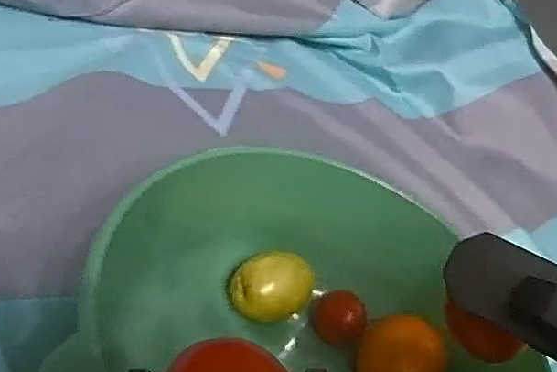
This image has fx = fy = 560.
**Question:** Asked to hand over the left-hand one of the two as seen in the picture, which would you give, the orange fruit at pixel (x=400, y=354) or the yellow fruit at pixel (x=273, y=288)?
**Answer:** The yellow fruit.

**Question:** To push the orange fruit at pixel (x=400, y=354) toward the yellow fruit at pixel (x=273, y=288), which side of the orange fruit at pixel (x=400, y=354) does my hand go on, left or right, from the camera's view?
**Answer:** Right.

